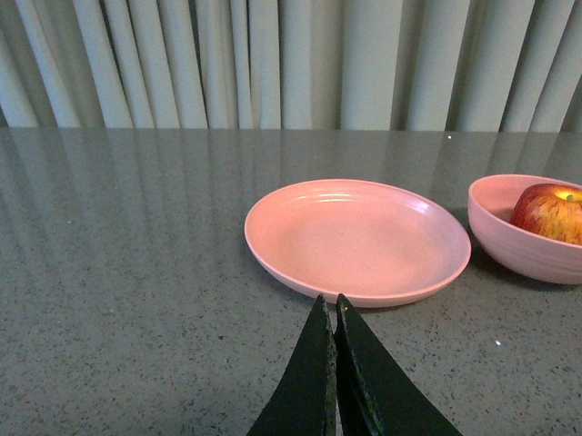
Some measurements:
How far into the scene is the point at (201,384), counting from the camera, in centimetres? 21.2 centimetres.
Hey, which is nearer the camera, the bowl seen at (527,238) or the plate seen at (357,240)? The bowl.
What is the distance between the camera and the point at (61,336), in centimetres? 24.4 centimetres.
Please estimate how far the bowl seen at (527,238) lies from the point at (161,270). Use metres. 0.288 metres.
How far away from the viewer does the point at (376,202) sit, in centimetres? 39.2 centimetres.
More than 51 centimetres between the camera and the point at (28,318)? No.
